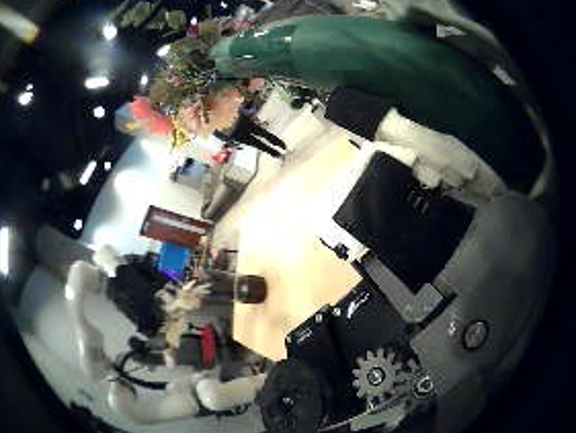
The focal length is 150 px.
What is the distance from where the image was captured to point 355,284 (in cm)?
34.5

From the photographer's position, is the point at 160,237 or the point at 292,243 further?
the point at 160,237

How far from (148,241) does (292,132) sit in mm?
3991

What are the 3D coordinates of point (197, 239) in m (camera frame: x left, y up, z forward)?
(2.475, -0.635, 3.827)

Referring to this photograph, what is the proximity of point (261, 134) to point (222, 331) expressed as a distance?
9.832 feet

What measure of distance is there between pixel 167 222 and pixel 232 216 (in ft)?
6.331

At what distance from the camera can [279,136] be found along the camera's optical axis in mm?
2748

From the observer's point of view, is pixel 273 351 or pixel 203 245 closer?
pixel 273 351

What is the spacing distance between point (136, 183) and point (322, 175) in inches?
194.24

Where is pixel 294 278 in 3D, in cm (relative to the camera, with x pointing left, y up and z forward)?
(-2.3, -20.8, 50.4)

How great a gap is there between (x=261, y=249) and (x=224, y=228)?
121.04 inches

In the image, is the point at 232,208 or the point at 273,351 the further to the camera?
the point at 232,208

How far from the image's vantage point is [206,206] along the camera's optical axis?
375.8 centimetres

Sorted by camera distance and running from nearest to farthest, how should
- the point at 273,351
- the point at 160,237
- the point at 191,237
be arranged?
the point at 273,351 < the point at 160,237 < the point at 191,237

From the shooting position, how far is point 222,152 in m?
2.862

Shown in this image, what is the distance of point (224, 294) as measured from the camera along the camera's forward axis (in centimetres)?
48.3

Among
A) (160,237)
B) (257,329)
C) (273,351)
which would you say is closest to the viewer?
(273,351)

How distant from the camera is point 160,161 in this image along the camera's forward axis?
12.124 feet

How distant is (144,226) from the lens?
9.426ft

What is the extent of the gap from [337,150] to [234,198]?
3369 mm

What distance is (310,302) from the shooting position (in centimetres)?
42.2

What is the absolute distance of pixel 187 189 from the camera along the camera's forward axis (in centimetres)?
405.9

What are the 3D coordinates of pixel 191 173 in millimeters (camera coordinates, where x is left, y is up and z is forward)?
(2730, 1232, 3820)
